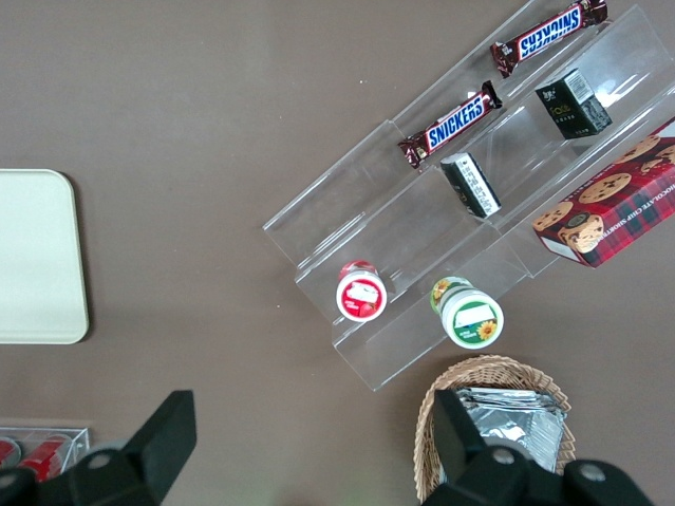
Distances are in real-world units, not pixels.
distance from point column 134, row 371 to point column 390, row 91 is roughly 54.4 centimeters
The distance between the lens and point column 334, row 310 is 58.5 centimeters.
In camera coordinates, point column 390, row 91 has a depth of 55.2 centimeters.
